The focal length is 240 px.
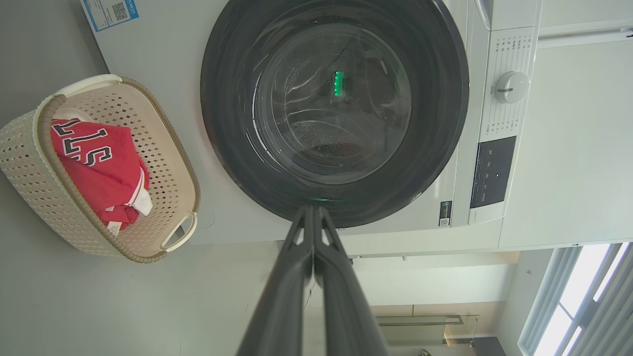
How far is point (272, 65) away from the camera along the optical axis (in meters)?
0.43

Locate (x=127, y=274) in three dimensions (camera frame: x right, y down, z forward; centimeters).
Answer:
(-37.6, 16.7, 46.1)

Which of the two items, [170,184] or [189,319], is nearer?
[170,184]

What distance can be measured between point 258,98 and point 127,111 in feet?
0.73

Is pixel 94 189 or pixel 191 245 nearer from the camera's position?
pixel 94 189

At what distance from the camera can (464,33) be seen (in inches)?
15.95

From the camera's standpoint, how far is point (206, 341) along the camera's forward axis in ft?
2.32

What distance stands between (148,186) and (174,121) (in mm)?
137

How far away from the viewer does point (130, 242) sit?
379 millimetres

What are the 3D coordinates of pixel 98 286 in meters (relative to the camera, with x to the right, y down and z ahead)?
(-0.382, 0.167, 0.402)

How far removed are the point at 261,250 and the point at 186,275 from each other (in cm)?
58.7

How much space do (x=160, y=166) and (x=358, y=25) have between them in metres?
0.45

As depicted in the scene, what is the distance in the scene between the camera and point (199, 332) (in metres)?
0.67

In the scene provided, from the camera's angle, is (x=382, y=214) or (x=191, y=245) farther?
(x=191, y=245)

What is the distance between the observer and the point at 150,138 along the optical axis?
0.44 m

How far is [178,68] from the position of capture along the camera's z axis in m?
0.43

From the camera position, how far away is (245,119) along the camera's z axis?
0.45 metres

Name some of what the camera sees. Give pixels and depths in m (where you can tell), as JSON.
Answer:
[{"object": "door", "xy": [336, 113], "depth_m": 0.488}, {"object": "basket", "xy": [29, 163]}, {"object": "clothes", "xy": [99, 167], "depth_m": 0.323}]
